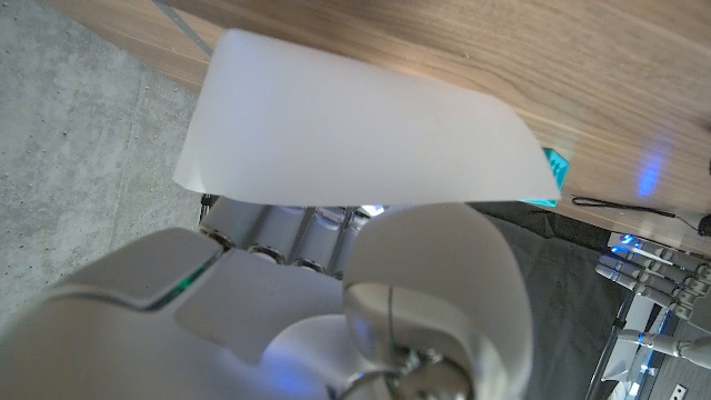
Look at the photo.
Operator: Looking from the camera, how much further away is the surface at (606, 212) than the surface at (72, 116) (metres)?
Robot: 0.143 meters
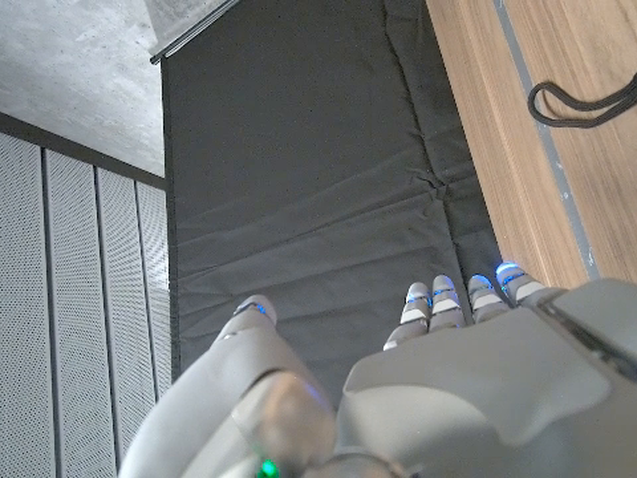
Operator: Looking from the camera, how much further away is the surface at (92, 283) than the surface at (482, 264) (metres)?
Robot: 0.946 meters
